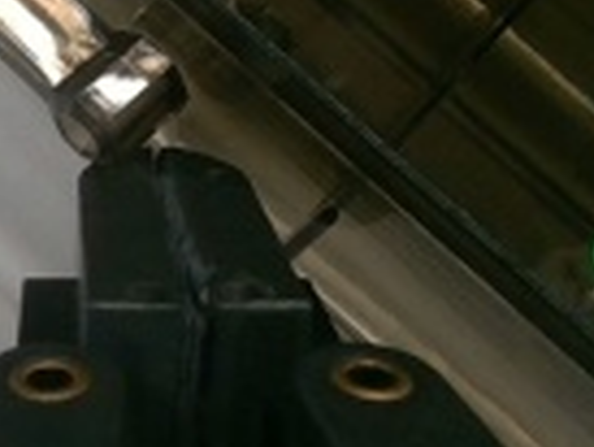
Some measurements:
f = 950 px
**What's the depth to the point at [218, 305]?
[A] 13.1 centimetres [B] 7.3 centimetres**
[B] 7.3 centimetres

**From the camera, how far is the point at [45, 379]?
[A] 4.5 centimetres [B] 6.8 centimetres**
[B] 6.8 centimetres

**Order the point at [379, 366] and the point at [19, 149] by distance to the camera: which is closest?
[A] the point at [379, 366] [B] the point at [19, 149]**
[A] the point at [379, 366]

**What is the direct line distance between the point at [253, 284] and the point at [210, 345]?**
0.6 centimetres

